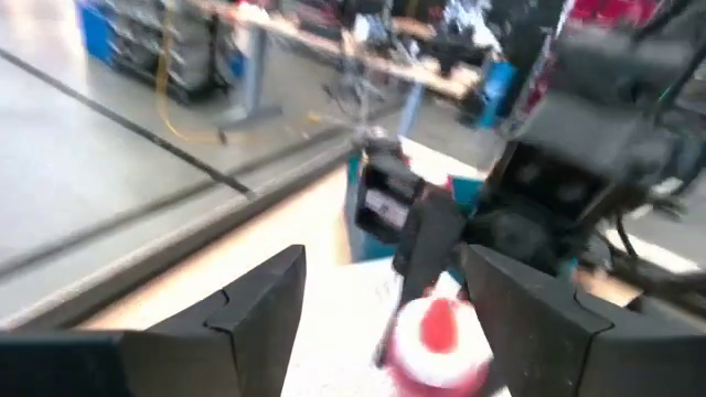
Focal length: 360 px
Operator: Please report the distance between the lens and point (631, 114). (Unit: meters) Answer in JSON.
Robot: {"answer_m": 0.18}
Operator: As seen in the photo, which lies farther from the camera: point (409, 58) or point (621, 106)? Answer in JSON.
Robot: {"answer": "point (409, 58)"}
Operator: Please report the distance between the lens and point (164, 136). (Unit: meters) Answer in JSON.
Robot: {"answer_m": 2.23}
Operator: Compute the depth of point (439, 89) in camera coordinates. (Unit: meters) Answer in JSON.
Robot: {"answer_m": 1.78}
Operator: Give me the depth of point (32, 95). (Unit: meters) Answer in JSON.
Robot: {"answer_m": 2.23}
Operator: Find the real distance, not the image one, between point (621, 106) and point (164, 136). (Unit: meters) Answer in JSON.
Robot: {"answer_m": 2.48}
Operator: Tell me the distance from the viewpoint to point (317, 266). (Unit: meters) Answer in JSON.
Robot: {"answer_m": 0.39}
